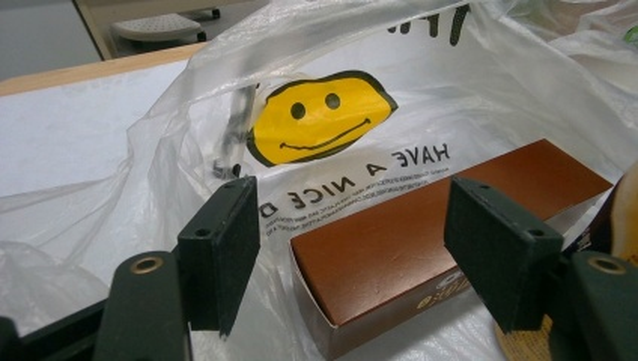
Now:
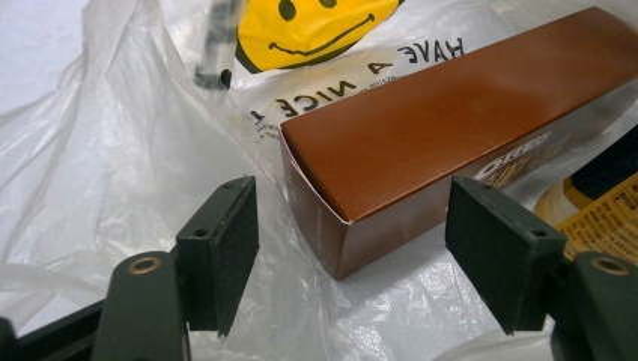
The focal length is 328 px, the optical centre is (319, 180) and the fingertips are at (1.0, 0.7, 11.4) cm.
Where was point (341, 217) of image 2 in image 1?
[330, 321]
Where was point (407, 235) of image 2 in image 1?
[389, 324]
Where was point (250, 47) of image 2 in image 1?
[263, 146]
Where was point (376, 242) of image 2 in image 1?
[360, 335]
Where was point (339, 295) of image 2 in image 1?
out of view
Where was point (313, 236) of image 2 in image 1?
[310, 324]
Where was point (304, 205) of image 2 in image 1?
[304, 298]
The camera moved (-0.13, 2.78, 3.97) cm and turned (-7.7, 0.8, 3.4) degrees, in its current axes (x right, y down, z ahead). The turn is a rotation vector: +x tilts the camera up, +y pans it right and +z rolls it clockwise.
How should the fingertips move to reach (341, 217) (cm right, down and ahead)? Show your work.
In image 1: (330, 321)
Lens distortion: small
Without the rotation = (330, 321) rotated by (7.7, -0.8, -3.4) degrees = (332, 271)
Parallax in y = 271 − 217 = 54 px
Pixels from centre = 271 − 180 = 91 px
Depth = (focal length × move down − pixels from centre × move ahead) ÷ parallax = (328 × 2.78 − 91 × 3.97) ÷ 54 = (911.84 − 361.27) ÷ 54 = 550.57 ÷ 54 = 10.2 cm
Right of the camera = (x − centre x) × depth ÷ focal length = (341 − 319) × 10.2 ÷ 328 = 0.7 cm
Down from the camera = (y − centre y) × depth ÷ focal length = (217 − 180) × 10.2 ÷ 328 = 1.2 cm
Offset = (right, down, depth) − fingertips = (0.7, 1.2, 10.2) − (1.0, 0.7, 11.4) = (-0.3, 0.5, -1.2) cm
Between the fingers? yes
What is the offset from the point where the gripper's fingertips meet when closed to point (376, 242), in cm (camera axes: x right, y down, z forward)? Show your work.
In image 1: (360, 335)
Lens distortion: small
Without the rotation = (360, 335) rotated by (7.7, -0.8, -3.4) degrees = (361, 281)
Parallax in y = 281 − 242 = 39 px
Pixels from centre = 281 − 180 = 101 px
Depth = (focal length × move down − pixels from centre × move ahead) ÷ parallax = (328 × 2.78 − 101 × 3.97) ÷ 39 = (911.84 − 400.97) ÷ 39 = 510.87 ÷ 39 = 13.1 cm
Right of the camera = (x − centre x) × depth ÷ focal length = (376 − 319) × 13.1 ÷ 328 = 2.3 cm
Down from the camera = (y − centre y) × depth ÷ focal length = (242 − 180) × 13.1 ÷ 328 = 2.5 cm
Offset = (right, down, depth) − fingertips = (2.3, 2.5, 13.1) − (1.0, 0.7, 11.4) = (1.3, 1.8, 1.7) cm
Between the fingers? no
